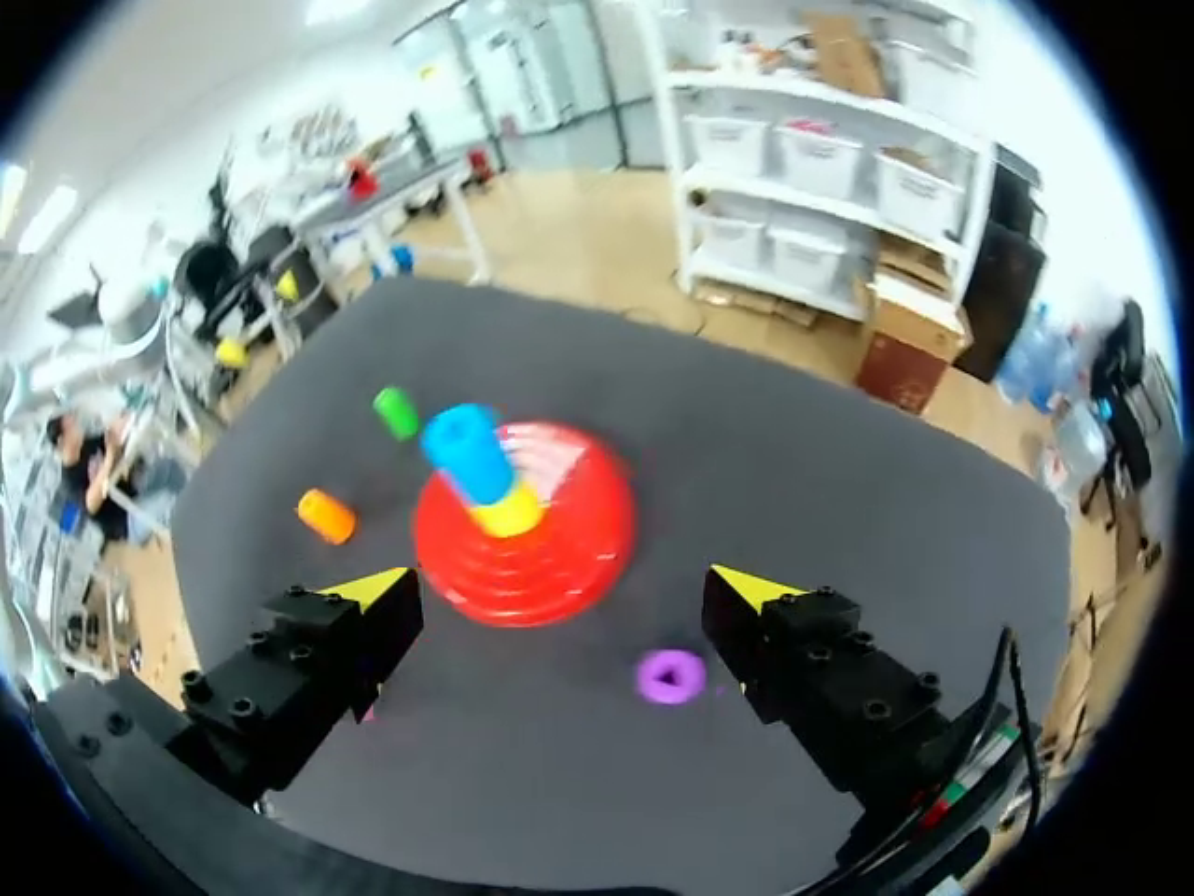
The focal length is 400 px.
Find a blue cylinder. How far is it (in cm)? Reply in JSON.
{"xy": [461, 447], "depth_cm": 21.1}
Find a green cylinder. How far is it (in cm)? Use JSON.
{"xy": [396, 409], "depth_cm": 36.9}
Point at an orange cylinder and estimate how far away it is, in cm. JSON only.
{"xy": [321, 512], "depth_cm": 30.3}
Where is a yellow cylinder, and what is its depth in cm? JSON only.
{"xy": [515, 514], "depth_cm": 26.4}
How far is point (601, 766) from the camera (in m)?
0.190
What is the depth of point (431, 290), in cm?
59.0
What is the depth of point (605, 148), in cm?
313.3
